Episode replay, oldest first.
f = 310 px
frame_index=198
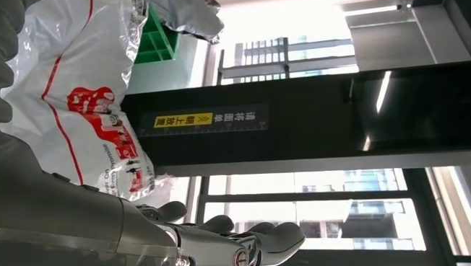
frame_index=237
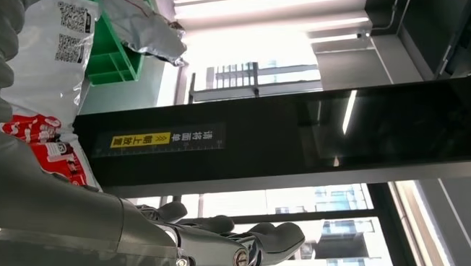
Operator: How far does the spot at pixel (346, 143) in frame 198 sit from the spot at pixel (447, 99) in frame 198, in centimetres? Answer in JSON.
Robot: {"answer_cm": 14.4}
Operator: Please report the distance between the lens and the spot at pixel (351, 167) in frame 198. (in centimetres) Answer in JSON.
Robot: {"answer_cm": 41.6}
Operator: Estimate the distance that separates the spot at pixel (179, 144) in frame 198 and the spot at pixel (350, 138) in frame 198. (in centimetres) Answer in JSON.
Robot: {"answer_cm": 23.6}
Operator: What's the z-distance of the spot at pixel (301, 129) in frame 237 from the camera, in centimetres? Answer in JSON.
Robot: {"answer_cm": 44.4}
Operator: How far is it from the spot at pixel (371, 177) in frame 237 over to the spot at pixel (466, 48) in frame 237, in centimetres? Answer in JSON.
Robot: {"answer_cm": 93.2}
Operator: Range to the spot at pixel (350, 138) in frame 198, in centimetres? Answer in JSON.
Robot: {"answer_cm": 41.2}
